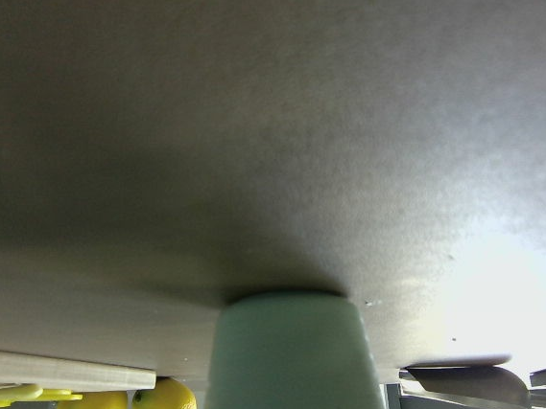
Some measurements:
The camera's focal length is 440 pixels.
Q1. Let me know the depth of pixel (78, 396).
A1. 16.4 inches

Q2. How far apart, point to point, are pixel (447, 233) and pixel (32, 319)?
A2. 6.9 inches

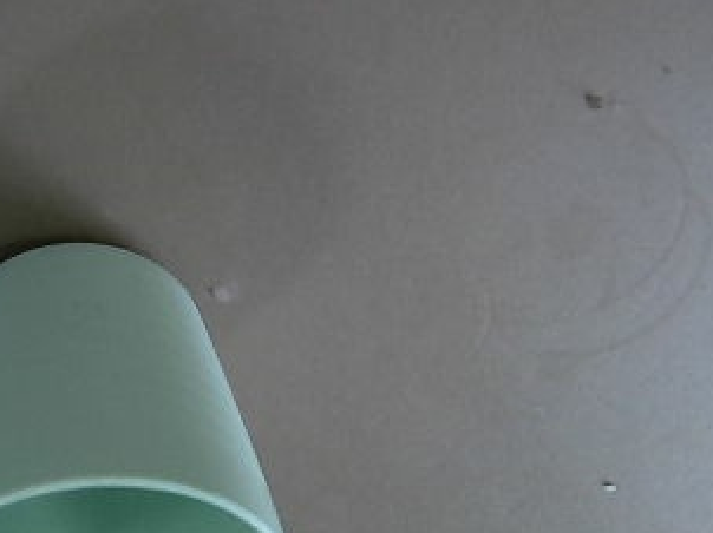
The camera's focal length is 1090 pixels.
Q3. Let me know the depth of pixel (631, 328).
A3. 11.5 inches

Q4. How far apart, point to point, are pixel (298, 328) and pixel (171, 182)?
A4. 2.1 inches

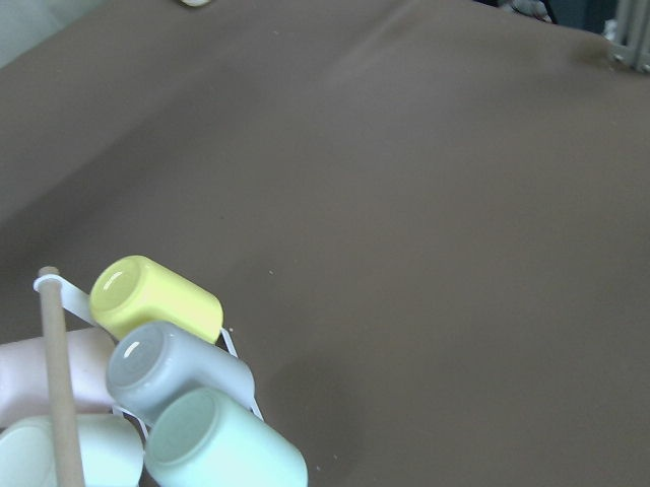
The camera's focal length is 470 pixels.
Q5. Let me know the depth of pixel (243, 200).
A5. 23.6 inches

Q6. How far apart, point to point, are pixel (243, 200) and pixel (349, 23)?
A6. 14.7 inches

